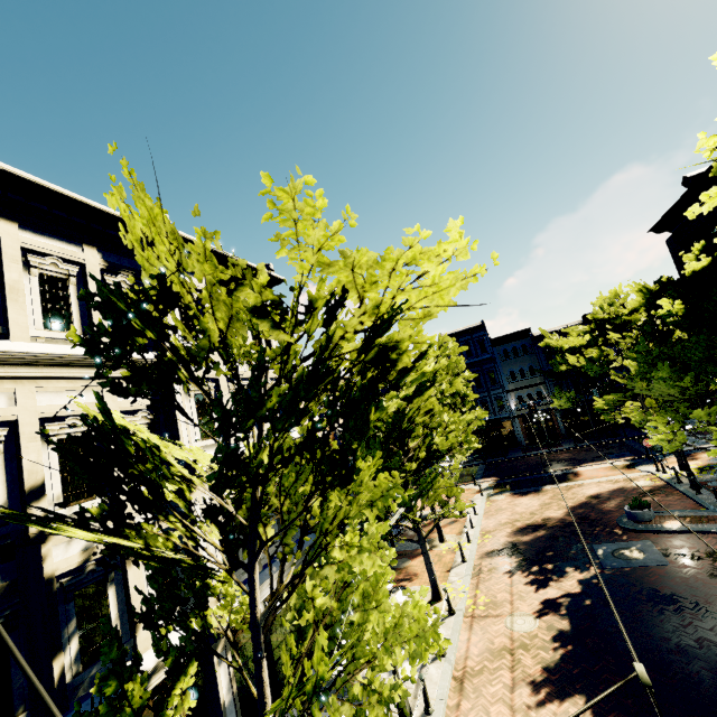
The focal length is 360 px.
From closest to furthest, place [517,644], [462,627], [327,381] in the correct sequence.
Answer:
1. [327,381]
2. [517,644]
3. [462,627]

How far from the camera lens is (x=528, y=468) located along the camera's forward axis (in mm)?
29797

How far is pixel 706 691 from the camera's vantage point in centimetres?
786

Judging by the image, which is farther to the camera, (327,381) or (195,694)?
(195,694)

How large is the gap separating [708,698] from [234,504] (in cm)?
1099

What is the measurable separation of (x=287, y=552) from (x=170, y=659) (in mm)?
2223

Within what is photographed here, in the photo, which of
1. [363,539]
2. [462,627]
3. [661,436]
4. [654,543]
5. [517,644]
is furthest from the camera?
[661,436]

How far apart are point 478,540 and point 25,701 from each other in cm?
1744

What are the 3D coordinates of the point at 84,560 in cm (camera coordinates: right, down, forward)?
(-547, 404, 716)

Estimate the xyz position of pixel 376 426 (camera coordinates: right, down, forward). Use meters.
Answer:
(0.68, 2.50, 13.24)

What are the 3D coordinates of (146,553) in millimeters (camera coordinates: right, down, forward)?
(-2445, 2252, 4129)

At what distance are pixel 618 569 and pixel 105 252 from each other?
19572 millimetres

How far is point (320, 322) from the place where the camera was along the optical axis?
4.90 meters

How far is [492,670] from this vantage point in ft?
32.5

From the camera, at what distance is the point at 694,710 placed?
7527 mm

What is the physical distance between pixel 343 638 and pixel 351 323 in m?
6.19

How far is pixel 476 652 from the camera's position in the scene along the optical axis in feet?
35.1

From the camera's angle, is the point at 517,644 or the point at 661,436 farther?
the point at 661,436

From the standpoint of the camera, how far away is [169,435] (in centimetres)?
968

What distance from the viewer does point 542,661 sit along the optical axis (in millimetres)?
9773

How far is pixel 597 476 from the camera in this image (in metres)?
23.5

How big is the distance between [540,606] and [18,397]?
15.7 m

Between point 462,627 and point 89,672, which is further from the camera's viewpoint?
point 462,627
